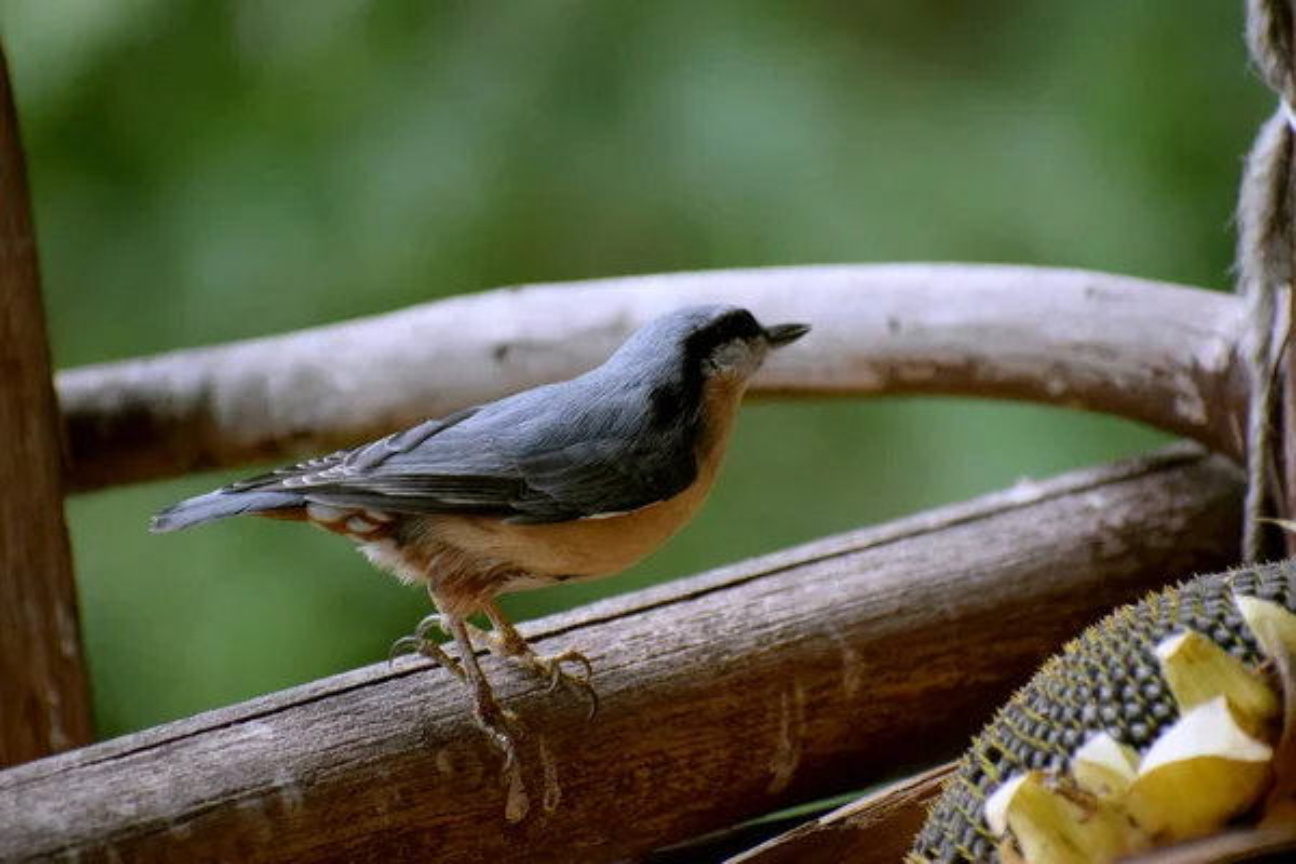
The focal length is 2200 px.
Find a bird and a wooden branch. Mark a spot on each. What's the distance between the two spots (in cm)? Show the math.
Bird: pixel (528, 487), depth ≈ 43.0 cm
Wooden branch: pixel (595, 316), depth ≈ 57.5 cm
Gap across the image ≈ 4.2 cm
Depth gap = 57.5 - 43.0 = 14.5 cm
Distance = sqrt(gap across the image^2 + depth gap^2) = sqrt(4.2^2 + 14.5^2) = 15.1 cm
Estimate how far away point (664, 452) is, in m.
0.434
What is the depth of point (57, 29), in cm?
72.7
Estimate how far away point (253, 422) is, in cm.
59.0
